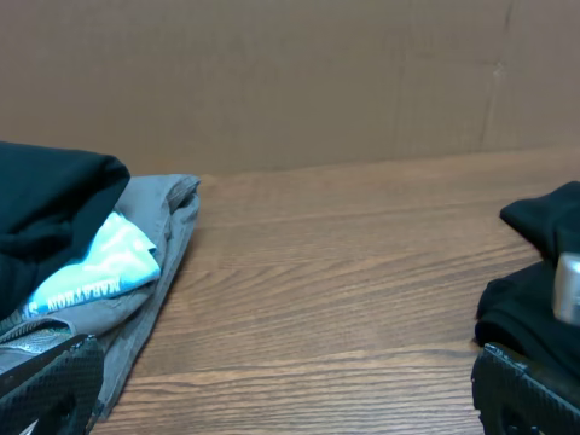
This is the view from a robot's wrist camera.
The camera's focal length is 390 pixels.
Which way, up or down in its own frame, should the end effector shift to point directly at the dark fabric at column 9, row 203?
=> down
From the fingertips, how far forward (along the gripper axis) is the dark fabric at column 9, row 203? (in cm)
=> 18.7
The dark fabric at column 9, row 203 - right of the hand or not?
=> No.
